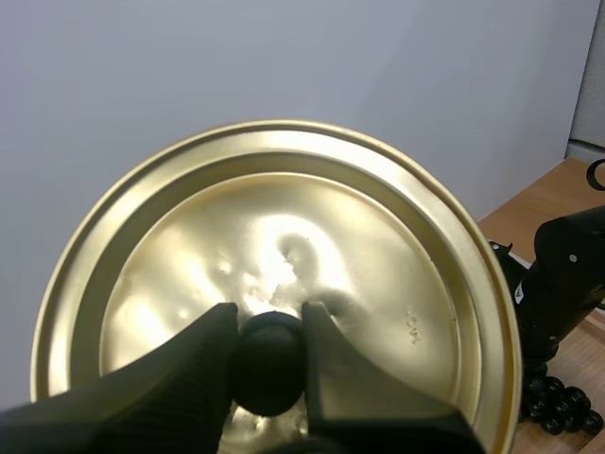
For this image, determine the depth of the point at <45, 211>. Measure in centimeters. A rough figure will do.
29
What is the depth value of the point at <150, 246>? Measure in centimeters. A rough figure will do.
14
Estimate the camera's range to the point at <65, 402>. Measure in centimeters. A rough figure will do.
6
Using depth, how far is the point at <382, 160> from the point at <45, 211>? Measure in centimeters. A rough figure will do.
29
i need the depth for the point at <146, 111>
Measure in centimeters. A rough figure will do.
30
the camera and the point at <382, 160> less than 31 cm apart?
yes
